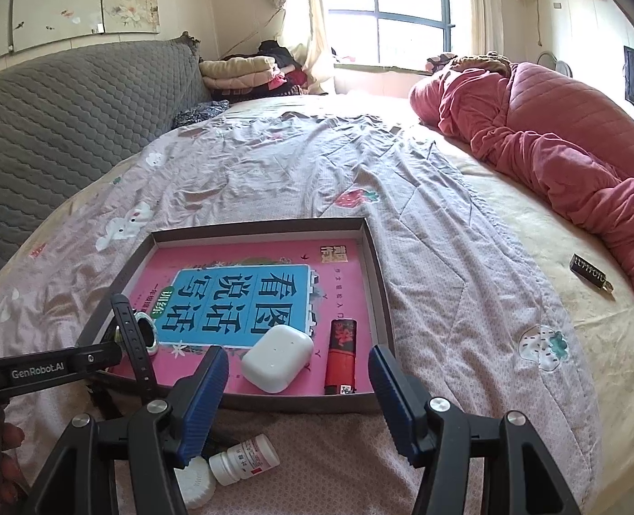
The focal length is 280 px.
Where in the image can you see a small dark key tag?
[589, 271]

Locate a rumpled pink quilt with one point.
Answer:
[552, 151]

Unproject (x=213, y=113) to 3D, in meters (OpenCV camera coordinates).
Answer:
(-0.540, -0.788, 1.284)

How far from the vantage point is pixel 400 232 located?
1.236ft

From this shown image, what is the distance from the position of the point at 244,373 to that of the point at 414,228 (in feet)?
0.978

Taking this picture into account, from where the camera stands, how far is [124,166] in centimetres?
73.4

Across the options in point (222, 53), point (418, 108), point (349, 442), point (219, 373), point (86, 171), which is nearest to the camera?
point (219, 373)

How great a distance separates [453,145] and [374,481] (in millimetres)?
843

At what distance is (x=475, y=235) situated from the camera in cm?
36.7

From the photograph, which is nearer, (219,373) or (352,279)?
(219,373)

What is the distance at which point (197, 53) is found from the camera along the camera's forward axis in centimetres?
138.0

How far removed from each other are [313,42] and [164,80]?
1.543 metres

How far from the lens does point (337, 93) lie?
7.987 feet

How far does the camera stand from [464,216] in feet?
1.347

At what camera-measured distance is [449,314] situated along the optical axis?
0.263 m

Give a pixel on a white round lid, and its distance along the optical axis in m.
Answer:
(194,482), 0.133 m

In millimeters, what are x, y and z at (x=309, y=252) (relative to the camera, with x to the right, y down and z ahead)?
(-9, -6, 339)

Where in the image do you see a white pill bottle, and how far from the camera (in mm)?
(244, 457), 148 mm

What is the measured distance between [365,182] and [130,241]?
16.78 inches

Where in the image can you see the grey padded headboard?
(53, 119)

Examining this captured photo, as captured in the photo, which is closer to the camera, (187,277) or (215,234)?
(187,277)

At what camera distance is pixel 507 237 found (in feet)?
1.199
